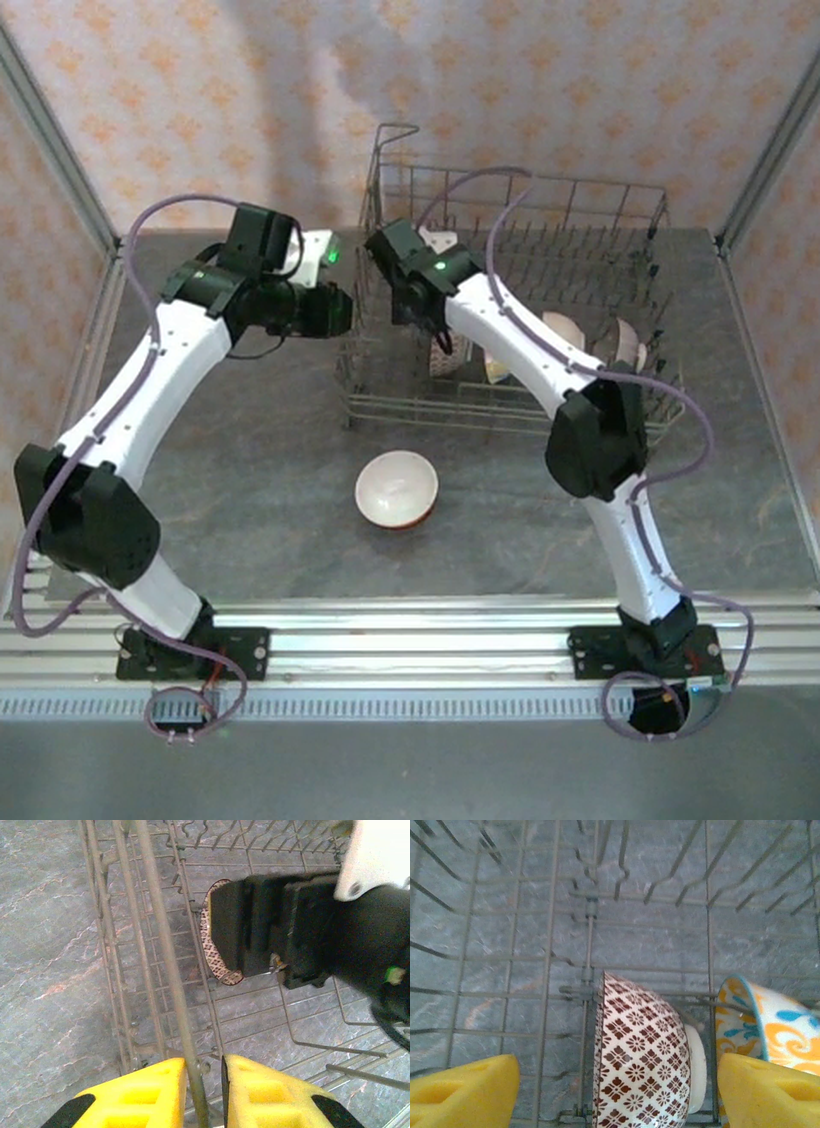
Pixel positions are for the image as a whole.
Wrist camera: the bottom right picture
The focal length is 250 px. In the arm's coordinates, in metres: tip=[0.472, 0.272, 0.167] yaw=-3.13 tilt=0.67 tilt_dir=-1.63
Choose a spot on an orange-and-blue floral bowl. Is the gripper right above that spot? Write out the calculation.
Orange-and-blue floral bowl: pixel (769, 1019)
Spot straight below the gripper: (616, 1061)
Gap right in the picture ≈ 0.076 m
Gap up in the picture ≈ 0.018 m
Picture right, in the arm's axes = (cos(yaw), sin(yaw)) = (cos(-3.13), sin(-3.13)) = (-1.000, -0.012)
Picture up, in the arm's axes = (-sin(yaw), cos(yaw)) = (0.012, -1.000)
Move = gap right × picture right + gap up × picture up = 0.076 × (-1.000, -0.012) + 0.018 × (0.012, -1.000) = (-0.076, -0.019) m
Target = tip + move = (0.472, 0.272) + (-0.076, -0.019) = (0.396, 0.253) m
Length of the move = √((-0.076)² + (-0.019)²) = 0.078 m
Lined up (within 0.02 m)? 0.078 ≥ 0.02, so no
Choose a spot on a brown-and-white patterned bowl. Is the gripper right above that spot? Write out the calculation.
Brown-and-white patterned bowl: pixel (641, 1057)
Spot straight below the gripper: (616, 1061)
Gap right in the picture ≈ 0.011 m
Gap up in the picture ≈ 0.001 m
Picture right, in the arm's axes = (cos(yaw), sin(yaw)) = (cos(-3.13), sin(-3.13)) = (-1.000, -0.012)
Picture up, in the arm's axes = (-sin(yaw), cos(yaw)) = (0.012, -1.000)
Move = gap right × picture right + gap up × picture up = 0.011 × (-1.000, -0.012) + 0.001 × (0.012, -1.000) = (-0.011, -0.001) m
Target = tip + move = (0.472, 0.272) + (-0.011, -0.001) = (0.461, 0.271) m
Length of the move = √((-0.011)² + (-0.001)²) = 0.011 m
Lined up (within 0.02 m)? 0.011 < 0.02, so yes
